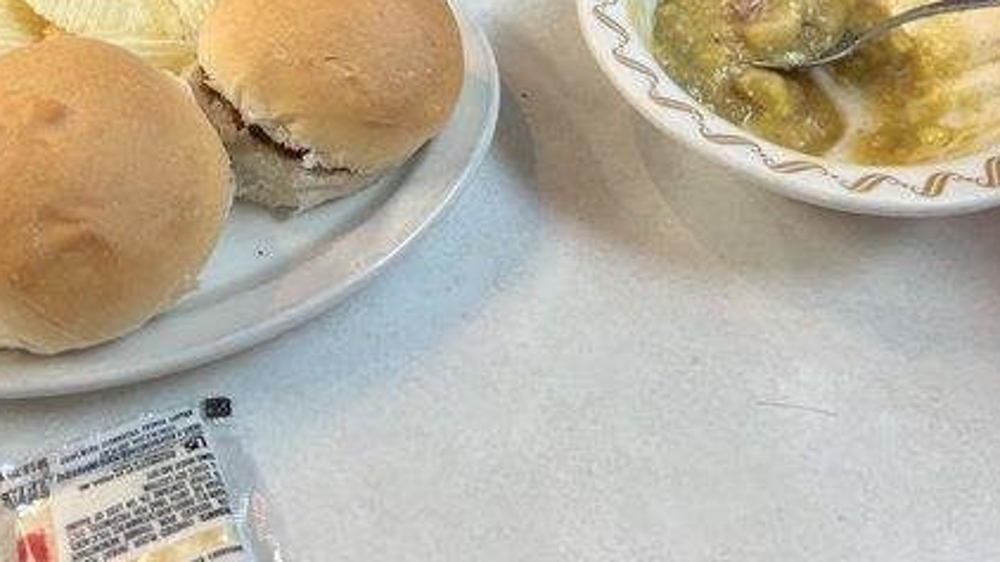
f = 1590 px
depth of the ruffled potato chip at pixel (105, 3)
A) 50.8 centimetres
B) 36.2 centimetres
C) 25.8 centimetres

A)

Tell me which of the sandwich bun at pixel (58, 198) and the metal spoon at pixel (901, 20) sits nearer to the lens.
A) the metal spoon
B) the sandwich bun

B)

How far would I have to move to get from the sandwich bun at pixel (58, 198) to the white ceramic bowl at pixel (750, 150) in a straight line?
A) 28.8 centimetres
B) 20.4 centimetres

B)

